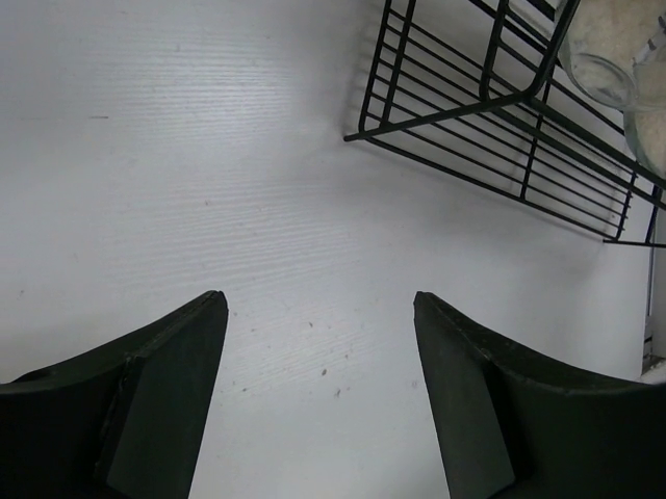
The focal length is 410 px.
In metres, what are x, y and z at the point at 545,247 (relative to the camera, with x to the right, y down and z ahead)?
(0.252, -0.009, 0.485)

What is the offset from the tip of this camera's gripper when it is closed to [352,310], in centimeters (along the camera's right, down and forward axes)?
(2.0, 3.2, 21.1)

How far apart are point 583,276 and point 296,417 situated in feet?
1.379

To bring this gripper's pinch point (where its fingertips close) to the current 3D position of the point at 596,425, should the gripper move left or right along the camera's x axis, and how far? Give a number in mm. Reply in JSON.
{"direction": "right", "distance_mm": 38}

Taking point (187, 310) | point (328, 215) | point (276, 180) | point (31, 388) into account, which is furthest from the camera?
point (328, 215)

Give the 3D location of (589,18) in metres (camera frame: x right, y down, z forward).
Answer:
(0.128, -0.120, 0.204)

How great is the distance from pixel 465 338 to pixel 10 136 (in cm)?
26.6

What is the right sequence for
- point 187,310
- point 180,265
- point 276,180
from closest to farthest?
point 187,310 → point 180,265 → point 276,180

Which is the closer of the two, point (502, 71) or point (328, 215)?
point (328, 215)

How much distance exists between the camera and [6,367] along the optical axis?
243 millimetres

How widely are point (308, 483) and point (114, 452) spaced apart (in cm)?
33.7

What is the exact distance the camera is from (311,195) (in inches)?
12.83

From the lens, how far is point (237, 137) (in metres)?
0.290

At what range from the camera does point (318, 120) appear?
12.56 inches

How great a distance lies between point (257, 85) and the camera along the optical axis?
11.50 inches

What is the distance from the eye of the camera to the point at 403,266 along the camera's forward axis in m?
0.382

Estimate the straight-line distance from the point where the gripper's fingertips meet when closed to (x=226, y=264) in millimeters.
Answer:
168

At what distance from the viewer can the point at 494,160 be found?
0.420m

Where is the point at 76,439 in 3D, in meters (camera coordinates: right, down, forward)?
(-0.040, 0.029, 0.063)

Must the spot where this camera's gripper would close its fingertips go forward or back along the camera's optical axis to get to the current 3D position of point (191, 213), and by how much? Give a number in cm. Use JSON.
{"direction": "forward", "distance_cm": 13.3}

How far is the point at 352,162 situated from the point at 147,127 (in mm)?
156

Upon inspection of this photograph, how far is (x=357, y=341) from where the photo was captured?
0.368 metres

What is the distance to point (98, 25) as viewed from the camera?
24.1 centimetres

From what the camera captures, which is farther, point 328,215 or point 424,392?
point 424,392

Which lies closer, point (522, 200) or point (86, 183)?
point (86, 183)

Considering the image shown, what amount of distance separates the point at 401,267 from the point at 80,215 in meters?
0.258

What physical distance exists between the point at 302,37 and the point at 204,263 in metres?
0.183
